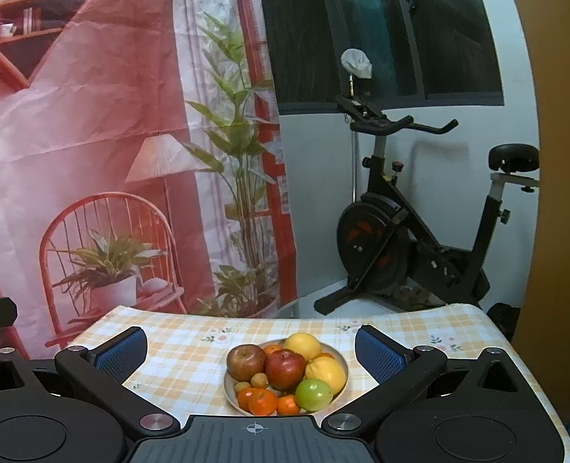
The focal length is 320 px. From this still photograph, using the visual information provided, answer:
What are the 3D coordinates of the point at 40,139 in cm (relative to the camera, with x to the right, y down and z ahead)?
(-59.6, -24.6, 60.0)

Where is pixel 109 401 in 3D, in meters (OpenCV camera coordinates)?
(-0.038, 0.038, 0.055)

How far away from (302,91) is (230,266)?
3.850 feet

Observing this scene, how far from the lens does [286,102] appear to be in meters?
1.668

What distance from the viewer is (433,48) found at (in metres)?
1.325

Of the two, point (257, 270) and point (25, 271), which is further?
point (257, 270)

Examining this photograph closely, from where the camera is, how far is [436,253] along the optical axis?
1052 millimetres

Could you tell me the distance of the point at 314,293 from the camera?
1784 millimetres

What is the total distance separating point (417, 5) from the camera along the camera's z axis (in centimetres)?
128.7

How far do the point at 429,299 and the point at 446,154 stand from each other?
0.711m

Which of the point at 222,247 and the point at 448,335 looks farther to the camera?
the point at 222,247

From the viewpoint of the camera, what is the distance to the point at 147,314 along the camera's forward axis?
2.393 feet

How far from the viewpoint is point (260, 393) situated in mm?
378

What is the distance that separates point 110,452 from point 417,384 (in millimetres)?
69

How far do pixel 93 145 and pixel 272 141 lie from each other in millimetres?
639

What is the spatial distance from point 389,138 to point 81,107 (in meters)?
1.457

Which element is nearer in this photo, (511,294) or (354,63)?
(511,294)

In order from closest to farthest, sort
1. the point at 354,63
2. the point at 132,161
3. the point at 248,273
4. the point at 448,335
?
the point at 448,335, the point at 132,161, the point at 248,273, the point at 354,63

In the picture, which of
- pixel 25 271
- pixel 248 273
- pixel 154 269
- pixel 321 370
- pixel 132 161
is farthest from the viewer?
pixel 248 273

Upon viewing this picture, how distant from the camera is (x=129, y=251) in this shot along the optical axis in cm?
81.9

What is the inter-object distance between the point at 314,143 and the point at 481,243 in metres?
0.987

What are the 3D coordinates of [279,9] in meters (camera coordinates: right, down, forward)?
(0.002, -1.320, 1.559)

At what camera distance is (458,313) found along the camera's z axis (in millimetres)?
592
